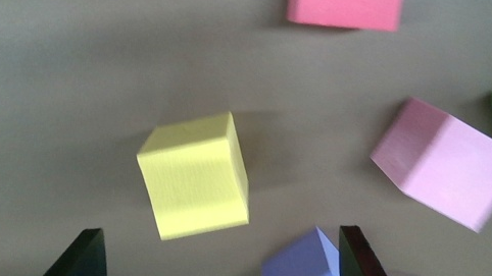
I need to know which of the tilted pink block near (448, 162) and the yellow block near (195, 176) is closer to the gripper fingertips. The yellow block
